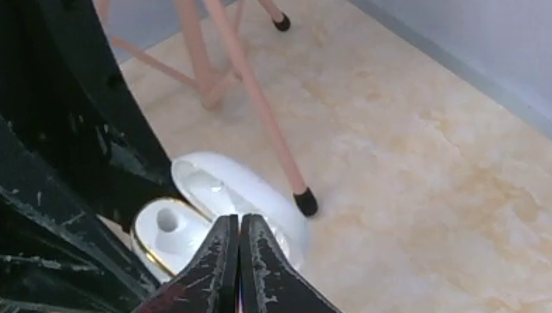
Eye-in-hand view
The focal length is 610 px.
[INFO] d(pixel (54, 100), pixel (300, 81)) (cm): 52.0
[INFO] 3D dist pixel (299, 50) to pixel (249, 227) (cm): 63.8
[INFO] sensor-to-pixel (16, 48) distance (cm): 20.0
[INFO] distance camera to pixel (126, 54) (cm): 77.6
